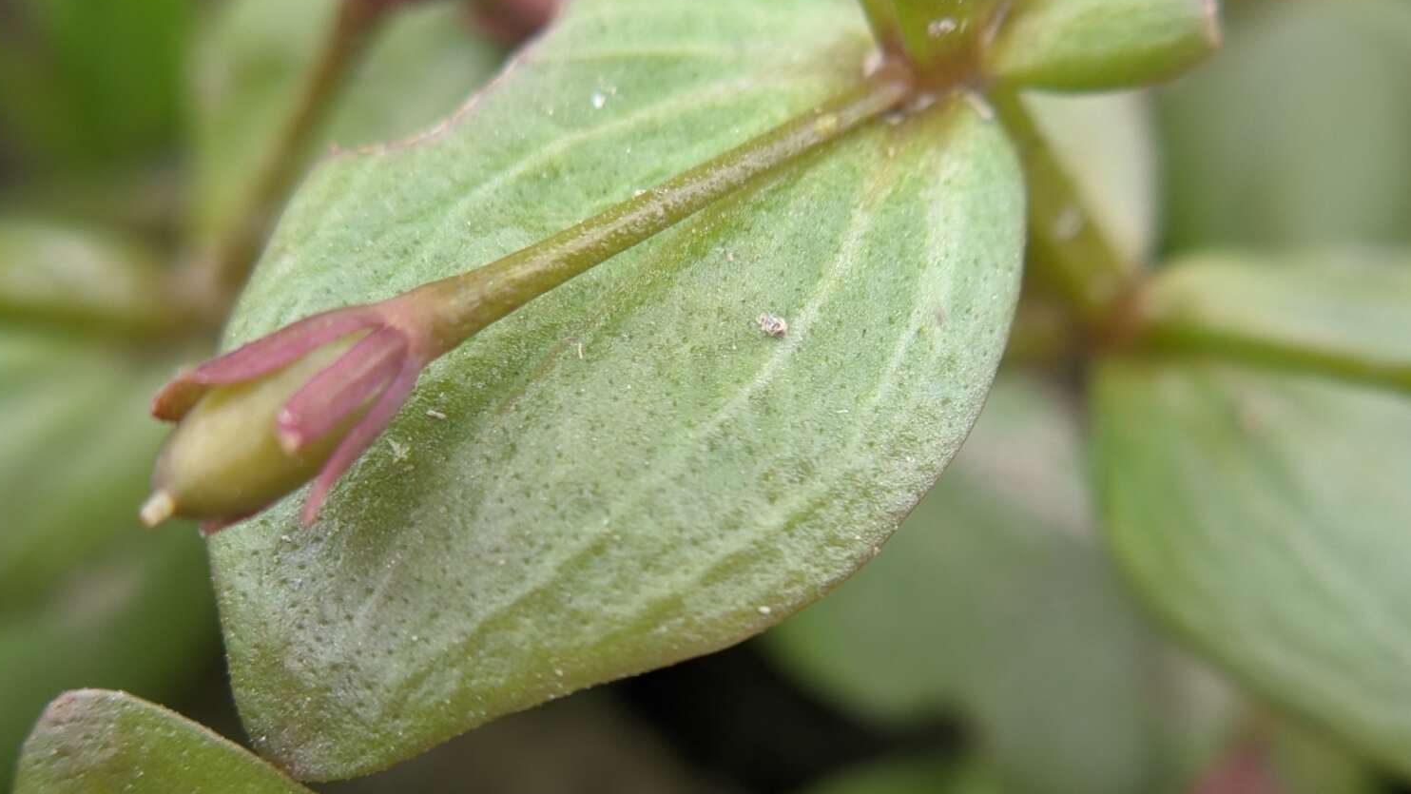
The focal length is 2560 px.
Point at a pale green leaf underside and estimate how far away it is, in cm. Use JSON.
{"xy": [622, 377], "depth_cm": 3.8}
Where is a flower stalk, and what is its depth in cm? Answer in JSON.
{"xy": [398, 337], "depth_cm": 3.5}
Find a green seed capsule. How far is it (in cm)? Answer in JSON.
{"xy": [239, 448], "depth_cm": 3.4}
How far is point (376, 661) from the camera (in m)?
0.036
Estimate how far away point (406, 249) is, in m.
0.038
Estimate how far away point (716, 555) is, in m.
0.037
